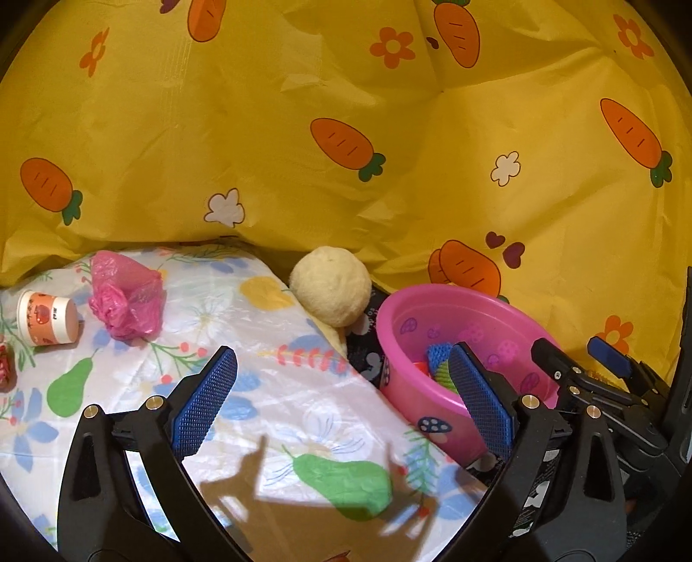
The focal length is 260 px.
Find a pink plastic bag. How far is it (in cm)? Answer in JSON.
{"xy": [128, 297], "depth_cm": 20.9}
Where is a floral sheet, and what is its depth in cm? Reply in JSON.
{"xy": [299, 414], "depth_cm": 21.6}
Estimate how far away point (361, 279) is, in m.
0.436
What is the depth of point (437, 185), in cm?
49.0
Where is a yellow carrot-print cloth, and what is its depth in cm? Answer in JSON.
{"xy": [517, 139], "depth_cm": 33.7}
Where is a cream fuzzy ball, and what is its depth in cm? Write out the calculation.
Pixel: (330, 282)
Edges: (303, 257), (362, 312)
Size in pixels = √((362 - 303)² + (312 - 257)²) = 81 px
Physical size ≈ 13.5 cm
Distance from the camera = focal length · physical size / size in pixels = 260 · 13.5 / 81 = 43.3 cm
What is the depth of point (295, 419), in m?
0.211
